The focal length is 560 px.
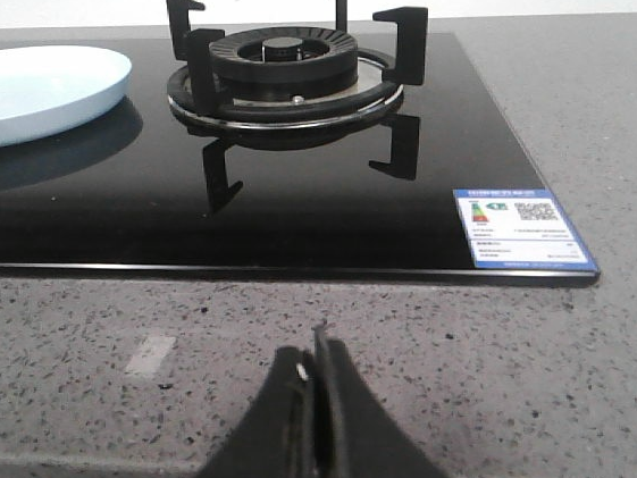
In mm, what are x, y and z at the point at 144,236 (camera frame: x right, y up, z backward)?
(-79, 1, -252)

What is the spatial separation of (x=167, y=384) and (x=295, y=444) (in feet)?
0.389

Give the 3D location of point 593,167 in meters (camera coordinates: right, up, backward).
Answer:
(0.151, 0.040, -0.316)

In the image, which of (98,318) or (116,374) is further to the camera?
(98,318)

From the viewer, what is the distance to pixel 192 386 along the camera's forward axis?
7.24 inches

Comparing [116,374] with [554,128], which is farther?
[554,128]

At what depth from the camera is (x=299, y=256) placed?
0.775 feet

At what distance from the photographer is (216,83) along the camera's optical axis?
39.0 centimetres

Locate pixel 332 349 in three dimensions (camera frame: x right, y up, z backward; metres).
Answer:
(0.003, -0.021, -0.109)

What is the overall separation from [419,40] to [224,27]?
370 mm

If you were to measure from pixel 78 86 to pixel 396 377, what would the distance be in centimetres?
35.9

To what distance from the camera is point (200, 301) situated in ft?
0.726

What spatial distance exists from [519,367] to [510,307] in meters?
0.031

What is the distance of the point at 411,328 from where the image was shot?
206mm

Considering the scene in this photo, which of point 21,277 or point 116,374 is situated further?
point 21,277

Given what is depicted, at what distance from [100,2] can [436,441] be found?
2.239 ft

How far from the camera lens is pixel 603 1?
65.5 centimetres

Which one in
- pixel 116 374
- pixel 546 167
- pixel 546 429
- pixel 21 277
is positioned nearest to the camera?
pixel 546 429

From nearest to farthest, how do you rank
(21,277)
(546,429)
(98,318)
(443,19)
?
1. (546,429)
2. (98,318)
3. (21,277)
4. (443,19)

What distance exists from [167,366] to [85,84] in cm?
31.7

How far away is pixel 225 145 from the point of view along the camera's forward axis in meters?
0.339

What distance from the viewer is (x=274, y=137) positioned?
0.348 m

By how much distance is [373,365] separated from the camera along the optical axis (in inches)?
7.52
